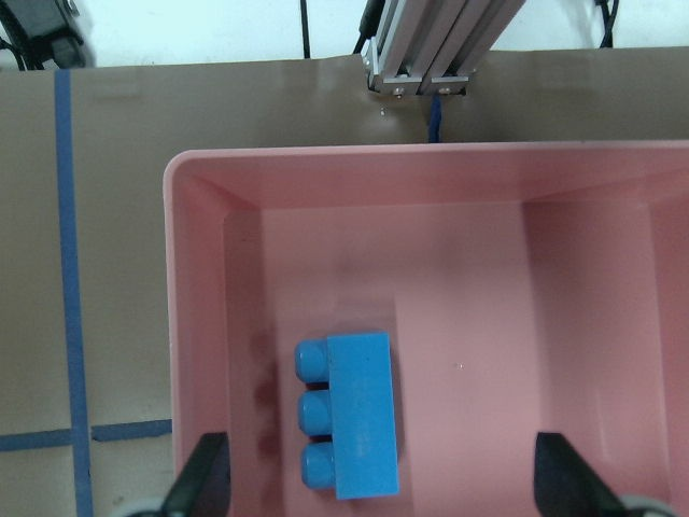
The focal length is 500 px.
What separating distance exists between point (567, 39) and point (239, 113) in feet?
1.02

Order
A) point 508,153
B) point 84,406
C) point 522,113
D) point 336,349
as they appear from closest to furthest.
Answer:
point 508,153
point 336,349
point 84,406
point 522,113

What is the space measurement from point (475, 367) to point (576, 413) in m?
0.08

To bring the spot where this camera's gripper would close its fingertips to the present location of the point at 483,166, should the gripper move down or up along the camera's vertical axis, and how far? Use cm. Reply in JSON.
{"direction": "up", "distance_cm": 10.8}

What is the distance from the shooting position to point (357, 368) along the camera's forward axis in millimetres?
298

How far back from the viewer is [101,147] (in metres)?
0.33

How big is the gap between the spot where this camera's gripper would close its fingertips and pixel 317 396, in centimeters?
14.6

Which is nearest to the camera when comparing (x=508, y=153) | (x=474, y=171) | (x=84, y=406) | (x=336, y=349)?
(x=508, y=153)

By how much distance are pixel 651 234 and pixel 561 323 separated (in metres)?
0.09

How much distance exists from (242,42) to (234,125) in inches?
4.84

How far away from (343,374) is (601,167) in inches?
7.45

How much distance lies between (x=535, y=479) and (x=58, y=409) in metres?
0.30

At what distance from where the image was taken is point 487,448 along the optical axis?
33.6 centimetres

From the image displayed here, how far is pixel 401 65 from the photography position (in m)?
0.31

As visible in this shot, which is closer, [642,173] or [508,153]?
[508,153]

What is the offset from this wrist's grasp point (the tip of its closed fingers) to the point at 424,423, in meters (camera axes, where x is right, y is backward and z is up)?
(0.039, -0.173, -0.051)

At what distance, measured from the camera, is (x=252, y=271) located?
329 mm

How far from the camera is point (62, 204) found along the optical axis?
0.33m

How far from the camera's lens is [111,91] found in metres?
0.33

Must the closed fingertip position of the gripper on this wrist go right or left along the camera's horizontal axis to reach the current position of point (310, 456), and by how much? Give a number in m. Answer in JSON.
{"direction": "left", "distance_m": 0.034}

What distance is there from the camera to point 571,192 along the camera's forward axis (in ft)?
1.09

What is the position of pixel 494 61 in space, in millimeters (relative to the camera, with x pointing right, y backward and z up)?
(105, -356, 142)

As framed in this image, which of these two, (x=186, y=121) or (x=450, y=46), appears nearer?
(x=450, y=46)

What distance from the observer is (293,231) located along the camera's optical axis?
333 mm

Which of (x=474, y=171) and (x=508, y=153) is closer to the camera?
(x=508, y=153)

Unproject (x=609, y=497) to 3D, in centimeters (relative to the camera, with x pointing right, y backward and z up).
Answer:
(5.8, -11.0, -5.2)

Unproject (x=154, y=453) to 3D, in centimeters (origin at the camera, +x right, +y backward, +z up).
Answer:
(-12.4, -32.1, -12.4)
